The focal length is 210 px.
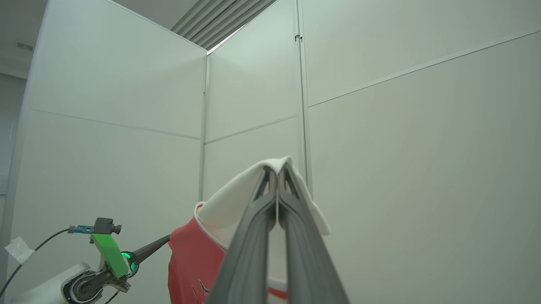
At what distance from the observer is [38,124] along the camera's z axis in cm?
65.4

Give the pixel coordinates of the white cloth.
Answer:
(236, 198)

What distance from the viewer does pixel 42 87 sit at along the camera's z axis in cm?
66.1
